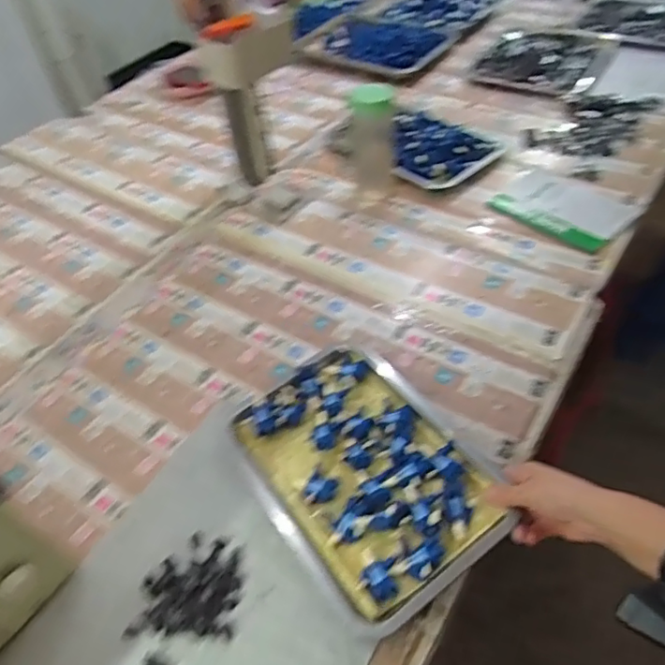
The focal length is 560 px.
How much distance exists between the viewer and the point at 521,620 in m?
1.086

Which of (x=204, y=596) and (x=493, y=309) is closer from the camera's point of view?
(x=204, y=596)

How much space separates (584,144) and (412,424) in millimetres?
692

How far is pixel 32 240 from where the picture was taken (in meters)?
0.984

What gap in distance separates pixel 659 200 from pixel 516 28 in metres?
0.576

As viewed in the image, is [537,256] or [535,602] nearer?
[537,256]

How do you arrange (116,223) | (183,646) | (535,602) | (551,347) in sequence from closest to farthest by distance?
(183,646) < (551,347) < (116,223) < (535,602)

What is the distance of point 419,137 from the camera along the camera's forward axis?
1.026 meters

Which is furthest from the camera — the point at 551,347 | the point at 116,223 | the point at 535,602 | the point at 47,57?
the point at 47,57

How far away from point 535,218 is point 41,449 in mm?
793

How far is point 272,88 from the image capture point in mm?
1219

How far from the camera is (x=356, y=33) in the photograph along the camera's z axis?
1364 mm

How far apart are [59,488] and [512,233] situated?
2.385 feet

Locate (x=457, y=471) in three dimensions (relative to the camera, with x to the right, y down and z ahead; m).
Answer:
(0.129, 0.143, 0.581)

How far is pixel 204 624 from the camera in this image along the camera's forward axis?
535 millimetres

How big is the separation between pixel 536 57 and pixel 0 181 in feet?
3.685

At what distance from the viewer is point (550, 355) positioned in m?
0.699

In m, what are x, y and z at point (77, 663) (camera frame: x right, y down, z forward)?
(-0.238, 0.309, 0.526)

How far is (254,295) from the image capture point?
0.831m

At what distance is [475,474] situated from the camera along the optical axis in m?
0.585

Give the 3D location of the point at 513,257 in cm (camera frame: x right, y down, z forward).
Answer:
(27.0, -11.2, 83.9)

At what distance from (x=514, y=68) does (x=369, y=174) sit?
46.0cm

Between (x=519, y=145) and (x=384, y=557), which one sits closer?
(x=384, y=557)
